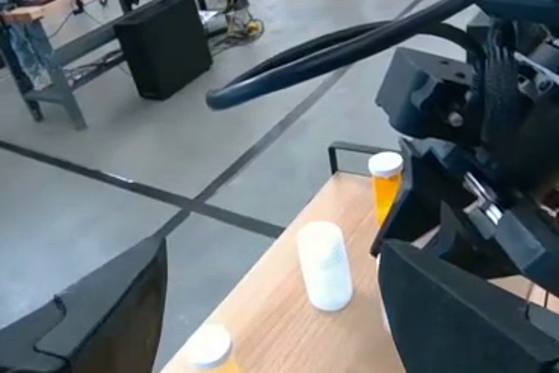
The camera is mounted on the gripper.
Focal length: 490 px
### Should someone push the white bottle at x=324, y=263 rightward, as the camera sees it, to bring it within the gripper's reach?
No.

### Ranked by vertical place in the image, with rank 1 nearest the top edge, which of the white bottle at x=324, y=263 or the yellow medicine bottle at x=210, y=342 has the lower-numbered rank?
The white bottle.

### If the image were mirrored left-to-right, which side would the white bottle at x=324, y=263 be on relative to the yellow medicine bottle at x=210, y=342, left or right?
Left.

